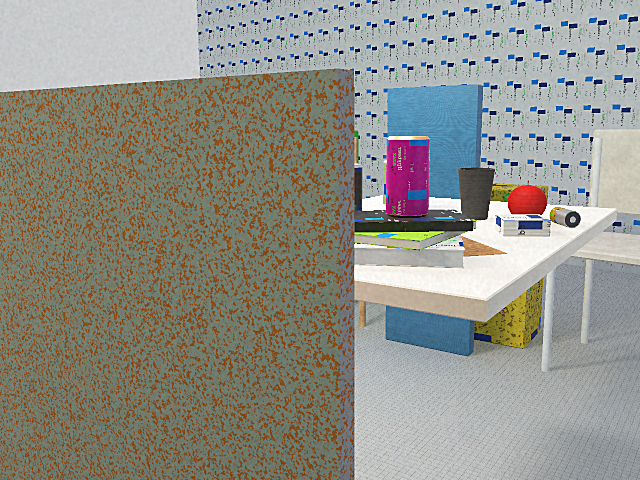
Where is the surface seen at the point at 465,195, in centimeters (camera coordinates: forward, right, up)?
(126.0, 29.7, 9.1)

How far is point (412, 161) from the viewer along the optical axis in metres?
0.92

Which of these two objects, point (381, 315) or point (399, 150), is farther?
point (381, 315)

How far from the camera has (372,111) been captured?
473.7 centimetres

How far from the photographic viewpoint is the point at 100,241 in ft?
1.80

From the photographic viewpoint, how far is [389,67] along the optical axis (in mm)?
4574

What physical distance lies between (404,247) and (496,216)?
1.163ft

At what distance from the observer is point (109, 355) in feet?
1.87

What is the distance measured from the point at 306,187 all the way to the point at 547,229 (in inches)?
30.53

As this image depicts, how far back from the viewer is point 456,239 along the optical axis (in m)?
0.92

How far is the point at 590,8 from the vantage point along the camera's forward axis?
3573 mm

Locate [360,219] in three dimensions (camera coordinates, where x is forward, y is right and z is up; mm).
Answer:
(928, 61, 31)

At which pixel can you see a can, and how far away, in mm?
(407, 176), 920 mm

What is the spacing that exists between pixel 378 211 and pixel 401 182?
0.10 m

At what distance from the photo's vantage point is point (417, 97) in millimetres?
2312

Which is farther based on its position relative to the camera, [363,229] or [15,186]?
[363,229]

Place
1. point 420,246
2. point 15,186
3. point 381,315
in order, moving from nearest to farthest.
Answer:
point 15,186
point 420,246
point 381,315

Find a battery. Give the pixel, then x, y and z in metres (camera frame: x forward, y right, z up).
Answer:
(565,217), at (1.151, 0.458, 0.042)

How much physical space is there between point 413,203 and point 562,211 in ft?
1.31
